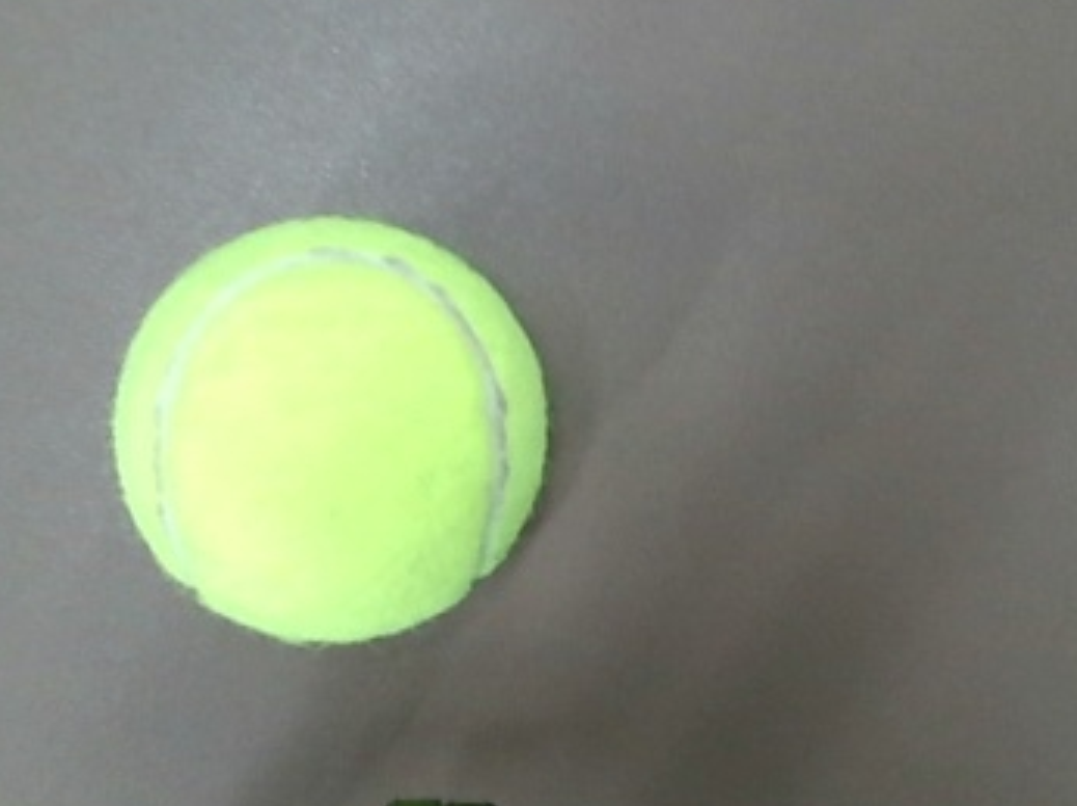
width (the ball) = 6.5 cm
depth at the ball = 16.9 cm
